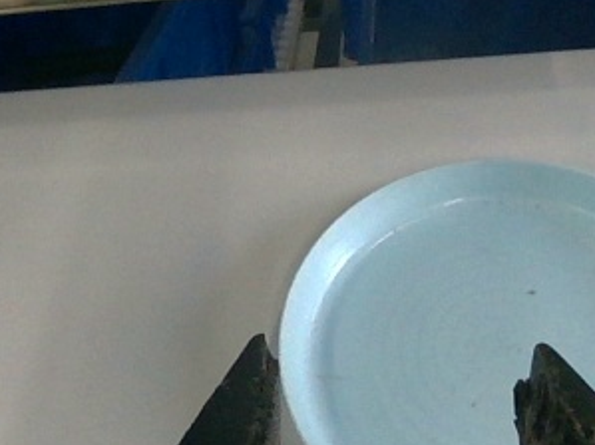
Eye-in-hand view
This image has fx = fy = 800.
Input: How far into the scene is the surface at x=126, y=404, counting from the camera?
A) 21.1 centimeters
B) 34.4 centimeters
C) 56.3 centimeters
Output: B
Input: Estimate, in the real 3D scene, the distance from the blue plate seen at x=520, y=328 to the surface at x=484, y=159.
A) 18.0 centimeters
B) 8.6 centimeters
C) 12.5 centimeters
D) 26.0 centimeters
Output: B
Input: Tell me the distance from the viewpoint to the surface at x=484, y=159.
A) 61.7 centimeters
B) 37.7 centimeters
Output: B
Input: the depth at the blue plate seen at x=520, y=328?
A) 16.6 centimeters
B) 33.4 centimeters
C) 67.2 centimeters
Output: B
